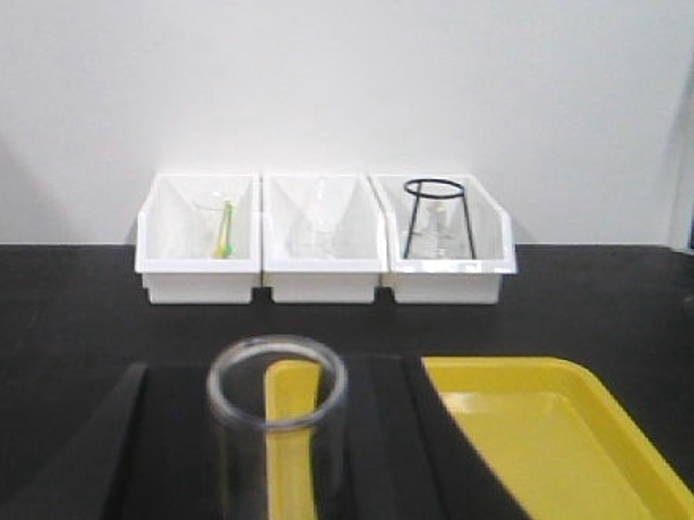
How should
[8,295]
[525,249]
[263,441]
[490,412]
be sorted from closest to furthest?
[263,441] → [490,412] → [8,295] → [525,249]

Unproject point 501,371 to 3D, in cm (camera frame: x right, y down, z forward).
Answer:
(15.5, 11.2, 82.0)

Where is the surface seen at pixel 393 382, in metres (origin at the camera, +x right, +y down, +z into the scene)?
(0.006, 0.017, 0.111)

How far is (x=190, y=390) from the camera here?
108 mm

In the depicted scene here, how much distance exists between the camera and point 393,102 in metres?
1.13

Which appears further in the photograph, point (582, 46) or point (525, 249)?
point (525, 249)

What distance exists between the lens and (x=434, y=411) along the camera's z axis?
0.11m

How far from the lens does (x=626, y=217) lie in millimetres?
1241

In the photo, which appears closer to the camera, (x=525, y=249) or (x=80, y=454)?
(x=80, y=454)

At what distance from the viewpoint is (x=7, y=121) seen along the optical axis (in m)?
1.08

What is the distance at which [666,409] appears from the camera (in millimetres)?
819

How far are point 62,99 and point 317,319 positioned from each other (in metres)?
0.49

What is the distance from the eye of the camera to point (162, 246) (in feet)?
3.39

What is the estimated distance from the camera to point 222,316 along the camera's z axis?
958 millimetres

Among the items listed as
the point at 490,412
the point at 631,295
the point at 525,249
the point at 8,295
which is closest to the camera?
the point at 490,412

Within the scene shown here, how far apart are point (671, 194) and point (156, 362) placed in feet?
2.69

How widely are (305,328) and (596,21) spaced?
60.1 centimetres

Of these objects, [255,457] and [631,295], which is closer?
[255,457]

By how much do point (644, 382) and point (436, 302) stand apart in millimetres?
259

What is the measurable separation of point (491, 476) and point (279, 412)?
0.03 meters

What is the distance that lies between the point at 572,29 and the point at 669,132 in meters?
0.22

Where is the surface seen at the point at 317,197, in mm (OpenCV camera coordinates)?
(-43, -93, 1162)

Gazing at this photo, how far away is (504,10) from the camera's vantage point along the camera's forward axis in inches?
43.29
